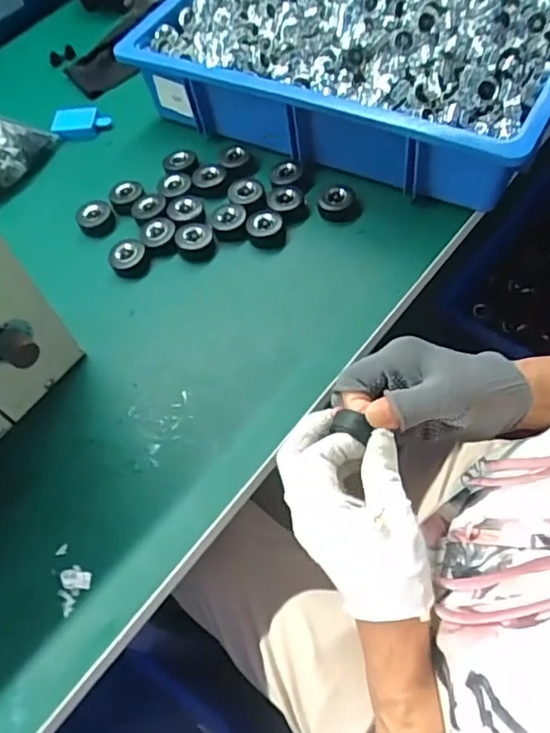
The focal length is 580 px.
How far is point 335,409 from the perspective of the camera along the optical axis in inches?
16.08

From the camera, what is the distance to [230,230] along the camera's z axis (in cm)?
56.8

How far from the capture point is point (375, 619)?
0.351 meters

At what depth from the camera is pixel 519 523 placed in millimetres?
341

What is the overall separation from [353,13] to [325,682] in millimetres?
645

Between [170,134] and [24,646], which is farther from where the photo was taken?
[170,134]

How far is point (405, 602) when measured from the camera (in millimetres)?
350

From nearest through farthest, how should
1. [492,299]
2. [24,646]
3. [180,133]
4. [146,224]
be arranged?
[24,646] < [146,224] < [180,133] < [492,299]

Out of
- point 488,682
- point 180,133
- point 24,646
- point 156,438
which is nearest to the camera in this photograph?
point 488,682

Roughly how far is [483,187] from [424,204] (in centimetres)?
5.7

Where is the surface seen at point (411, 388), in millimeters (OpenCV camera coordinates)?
(93, 15, 395)

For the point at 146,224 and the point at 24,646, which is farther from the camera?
the point at 146,224

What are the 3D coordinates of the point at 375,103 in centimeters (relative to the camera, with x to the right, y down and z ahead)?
(9.6, -25.0, 55.0)

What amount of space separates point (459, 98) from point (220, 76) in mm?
228

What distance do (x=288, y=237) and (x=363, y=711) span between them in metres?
0.413

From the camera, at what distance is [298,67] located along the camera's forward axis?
583 mm

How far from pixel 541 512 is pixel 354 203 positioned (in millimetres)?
348

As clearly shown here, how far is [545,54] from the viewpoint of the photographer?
52.8 cm

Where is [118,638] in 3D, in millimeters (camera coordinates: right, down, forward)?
(-108, 188, 399)

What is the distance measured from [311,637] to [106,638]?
0.165 metres

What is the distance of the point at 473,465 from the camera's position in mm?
547

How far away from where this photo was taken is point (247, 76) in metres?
0.556

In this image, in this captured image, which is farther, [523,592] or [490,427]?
[490,427]
